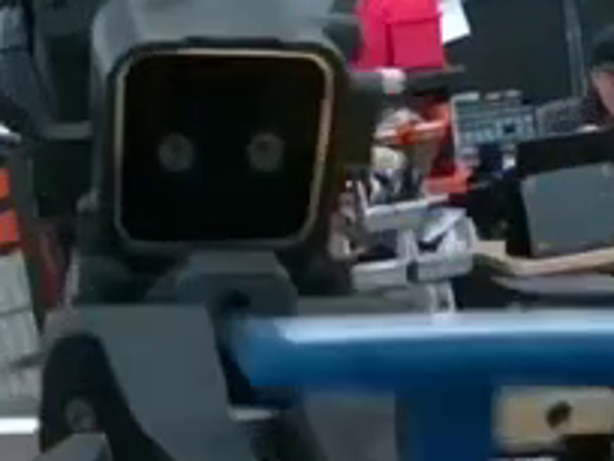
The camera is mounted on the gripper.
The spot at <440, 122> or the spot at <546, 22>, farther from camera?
The spot at <546, 22>, it's more distant.
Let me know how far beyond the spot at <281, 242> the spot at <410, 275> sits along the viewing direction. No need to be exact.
Estimated 206 cm.
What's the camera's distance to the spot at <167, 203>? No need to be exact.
Roughly 20 cm from the viewpoint.
